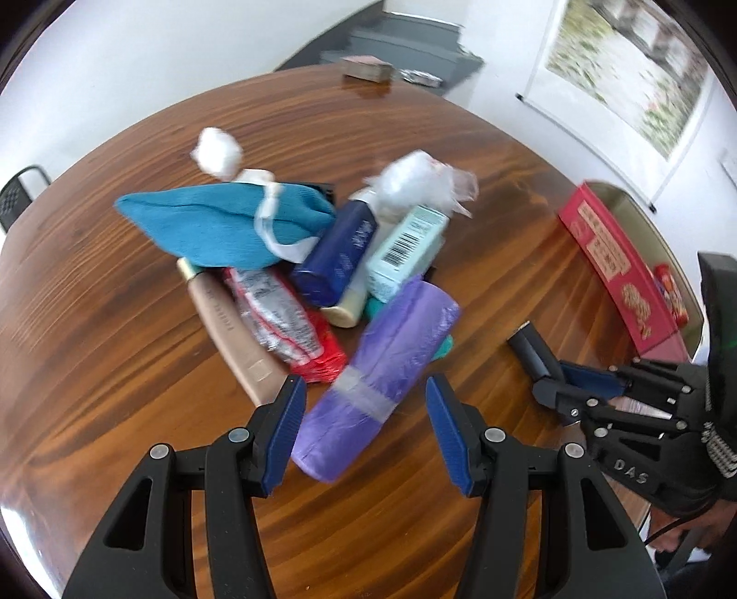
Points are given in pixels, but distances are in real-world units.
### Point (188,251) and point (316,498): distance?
Estimated: 15.6 cm.

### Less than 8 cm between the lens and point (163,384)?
No

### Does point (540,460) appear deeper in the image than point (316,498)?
No

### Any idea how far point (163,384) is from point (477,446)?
Around 18.1 cm.

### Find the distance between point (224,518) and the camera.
4.4 cm.

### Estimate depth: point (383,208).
About 17.6 cm.

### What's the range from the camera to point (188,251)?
Somewhere near 13.9 cm.

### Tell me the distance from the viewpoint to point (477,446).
7.1 cm from the camera.

